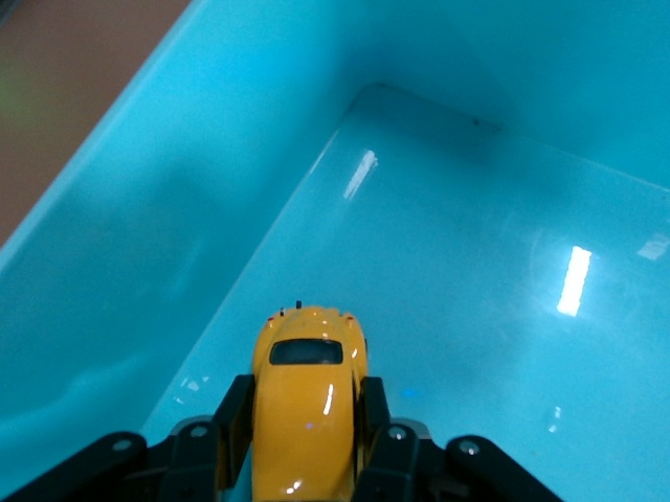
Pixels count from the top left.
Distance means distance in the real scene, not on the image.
| range point (192, 77) to point (74, 424) | 12.7 centimetres |
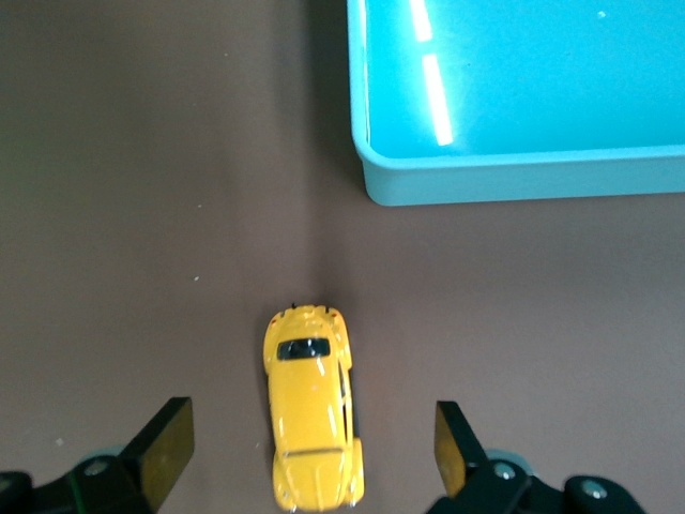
| range point (369, 35) to point (478, 403) | 22.3 centimetres |
